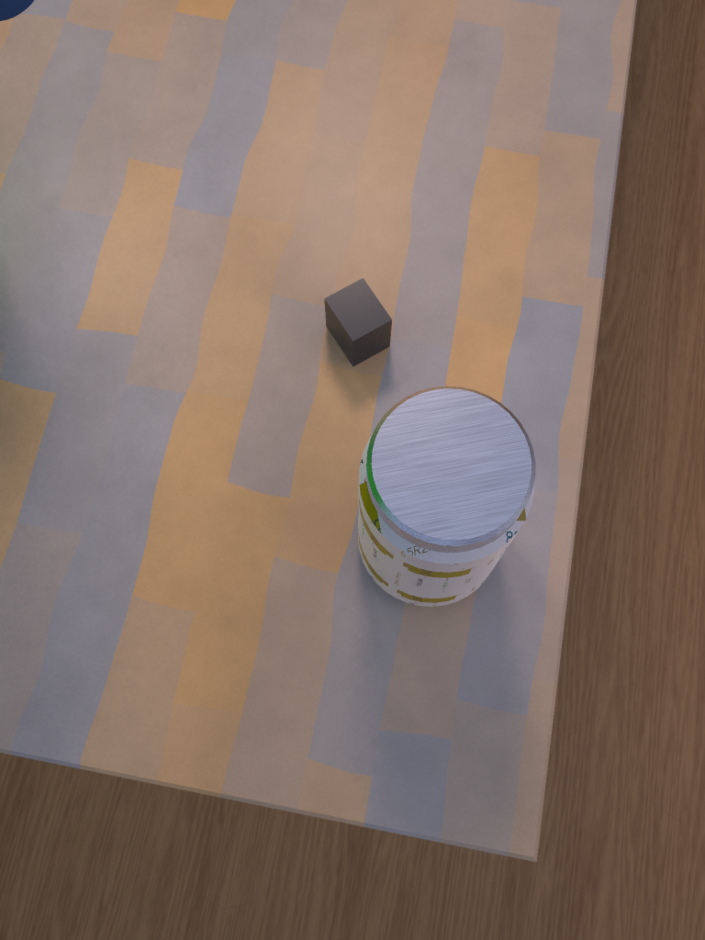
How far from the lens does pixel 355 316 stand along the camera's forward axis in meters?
0.49

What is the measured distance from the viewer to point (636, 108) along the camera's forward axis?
133.7cm

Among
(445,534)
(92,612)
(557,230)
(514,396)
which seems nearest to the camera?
(445,534)

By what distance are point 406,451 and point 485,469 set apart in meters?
0.03

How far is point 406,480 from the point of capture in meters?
0.36

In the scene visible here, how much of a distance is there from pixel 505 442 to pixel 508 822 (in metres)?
0.19

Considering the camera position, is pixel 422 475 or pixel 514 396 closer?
pixel 422 475

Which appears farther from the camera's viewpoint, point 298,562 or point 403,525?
point 298,562

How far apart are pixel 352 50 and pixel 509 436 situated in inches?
13.43

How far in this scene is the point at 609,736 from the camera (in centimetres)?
105.5

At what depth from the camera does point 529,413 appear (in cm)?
50.3

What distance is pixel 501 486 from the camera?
0.36 metres

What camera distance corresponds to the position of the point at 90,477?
492 mm

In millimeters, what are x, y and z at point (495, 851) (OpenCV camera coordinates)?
(68, 181, 433)

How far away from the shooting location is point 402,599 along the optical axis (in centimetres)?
46.2

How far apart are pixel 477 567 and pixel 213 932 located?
0.78 m

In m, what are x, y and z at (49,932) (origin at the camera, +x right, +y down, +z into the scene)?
(-0.330, 0.502, 0.991)
